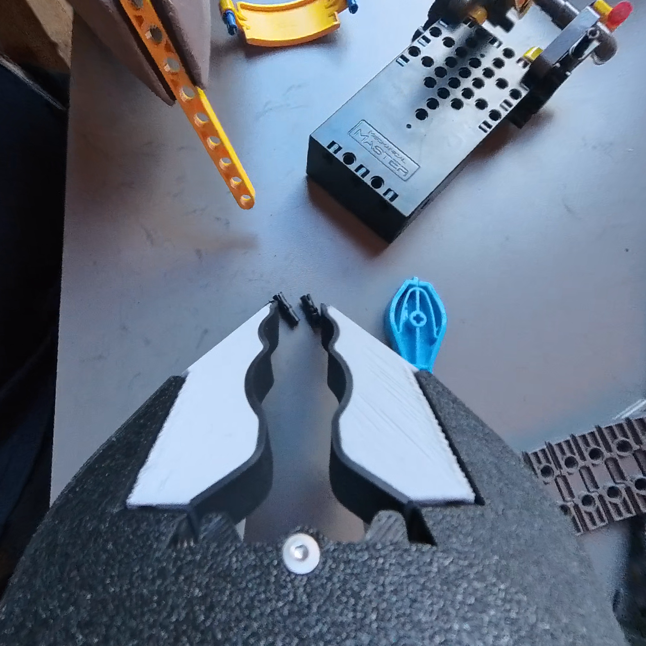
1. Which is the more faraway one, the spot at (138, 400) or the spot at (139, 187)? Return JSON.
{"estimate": "spot at (139, 187)"}
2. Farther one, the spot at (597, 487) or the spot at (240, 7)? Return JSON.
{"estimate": "spot at (240, 7)"}
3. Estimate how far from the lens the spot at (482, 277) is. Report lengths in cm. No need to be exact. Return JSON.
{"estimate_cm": 17}
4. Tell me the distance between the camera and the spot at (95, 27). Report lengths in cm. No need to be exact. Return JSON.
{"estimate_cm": 11}
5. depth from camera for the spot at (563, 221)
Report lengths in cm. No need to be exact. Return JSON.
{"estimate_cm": 18}
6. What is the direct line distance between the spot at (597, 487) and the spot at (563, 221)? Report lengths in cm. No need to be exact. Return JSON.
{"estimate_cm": 13}
